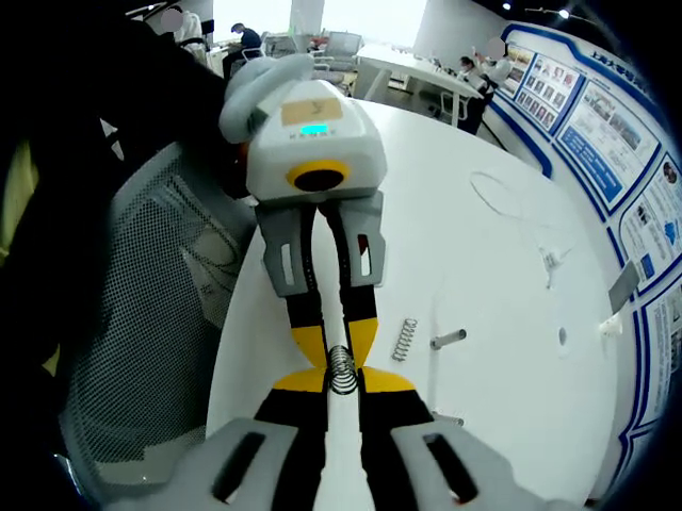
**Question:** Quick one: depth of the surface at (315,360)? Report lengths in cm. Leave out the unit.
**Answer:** 14.1

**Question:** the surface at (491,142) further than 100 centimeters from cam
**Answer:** Yes.

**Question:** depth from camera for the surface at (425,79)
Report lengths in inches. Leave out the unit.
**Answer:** 52.8

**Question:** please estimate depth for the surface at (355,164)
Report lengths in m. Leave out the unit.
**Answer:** 0.091

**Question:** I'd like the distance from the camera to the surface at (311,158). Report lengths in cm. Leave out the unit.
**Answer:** 8.1

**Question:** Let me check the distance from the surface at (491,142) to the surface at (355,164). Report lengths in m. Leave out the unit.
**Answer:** 3.574

